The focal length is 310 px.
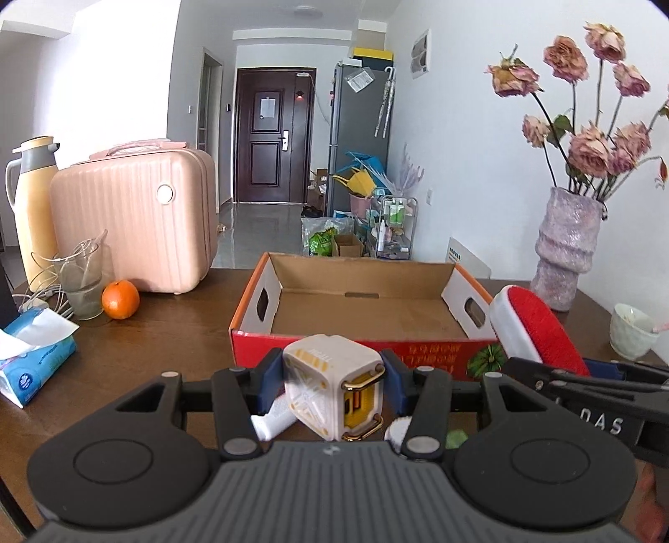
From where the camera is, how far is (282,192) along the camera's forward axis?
459.5 cm

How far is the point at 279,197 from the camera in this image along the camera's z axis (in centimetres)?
463.2

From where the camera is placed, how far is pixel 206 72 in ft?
9.643

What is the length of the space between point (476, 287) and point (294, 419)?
32.6cm

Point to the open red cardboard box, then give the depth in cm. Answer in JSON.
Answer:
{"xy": [360, 305], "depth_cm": 50.4}

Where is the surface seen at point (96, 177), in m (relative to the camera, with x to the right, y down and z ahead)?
(-0.368, -0.157, 0.366)

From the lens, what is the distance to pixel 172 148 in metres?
0.429

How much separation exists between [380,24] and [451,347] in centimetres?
384.4

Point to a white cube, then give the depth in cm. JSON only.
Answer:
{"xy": [333, 392], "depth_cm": 11.9}

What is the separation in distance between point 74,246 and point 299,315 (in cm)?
41.9

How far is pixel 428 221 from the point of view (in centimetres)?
184.2

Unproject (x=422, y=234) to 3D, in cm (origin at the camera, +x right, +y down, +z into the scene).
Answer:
(57.3, -28.2, 195.2)

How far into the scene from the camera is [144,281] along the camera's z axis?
455 millimetres

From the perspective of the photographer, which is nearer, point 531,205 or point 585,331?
point 585,331

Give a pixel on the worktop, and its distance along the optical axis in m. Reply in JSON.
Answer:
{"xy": [167, 333], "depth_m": 0.390}

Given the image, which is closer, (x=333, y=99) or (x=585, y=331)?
(x=585, y=331)

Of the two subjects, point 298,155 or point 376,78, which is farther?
point 298,155

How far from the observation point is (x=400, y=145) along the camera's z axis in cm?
244.3

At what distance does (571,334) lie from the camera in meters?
0.448

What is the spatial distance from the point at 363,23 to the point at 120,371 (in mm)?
3929
